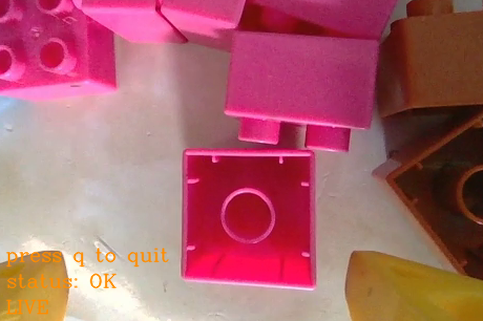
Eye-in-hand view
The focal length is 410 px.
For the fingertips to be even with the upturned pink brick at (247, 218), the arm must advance 0.4 in.
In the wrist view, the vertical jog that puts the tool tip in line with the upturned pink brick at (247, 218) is 0.3 in up.
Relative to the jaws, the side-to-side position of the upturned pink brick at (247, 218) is 0.4 in right.
